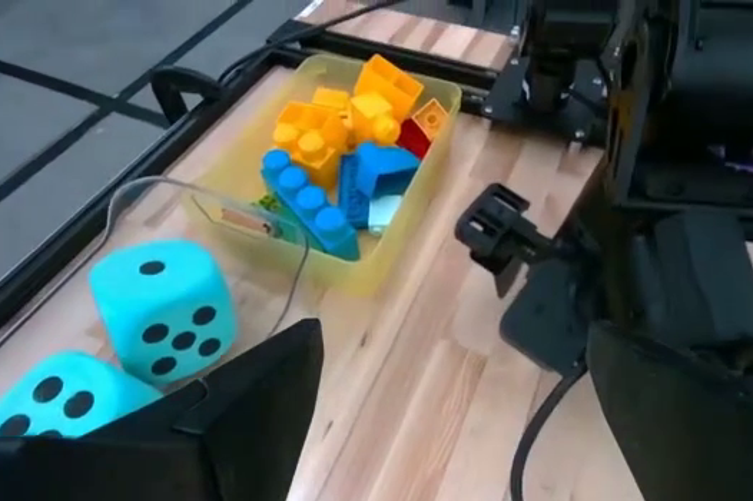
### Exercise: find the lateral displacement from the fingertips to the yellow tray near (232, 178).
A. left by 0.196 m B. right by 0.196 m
A

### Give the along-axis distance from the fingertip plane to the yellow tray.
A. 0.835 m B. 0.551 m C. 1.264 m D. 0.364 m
D

